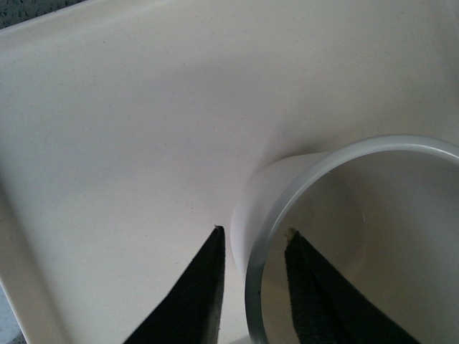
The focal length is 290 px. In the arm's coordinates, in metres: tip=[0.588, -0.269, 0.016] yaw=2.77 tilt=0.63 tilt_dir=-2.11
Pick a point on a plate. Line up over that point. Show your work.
Plate: pixel (144, 107)
Going straight down, the gripper lands at: (253, 236)
Gap right in the picture ≈ -0.050 m
Gap up in the picture ≈ 0.065 m
Picture right, in the arm's axes = (cos(yaw), sin(yaw)) = (cos(2.77), sin(2.77)) = (-0.932, 0.363)
Picture up, in the arm's axes = (-sin(yaw), cos(yaw)) = (-0.363, -0.932)
Move = gap right · picture right + gap up · picture up = -0.050 · (-0.932, 0.363) + 0.065 · (-0.363, -0.932) = (0.023, -0.079) m
New position = tip + move = (0.588, -0.269) + (0.023, -0.079) = (0.611, -0.348) m
Distance to move = √(0.023² + (-0.079)²) = 0.082 m
Lined up already (within 0.02 m)? 0.082 ≥ 0.02, so no
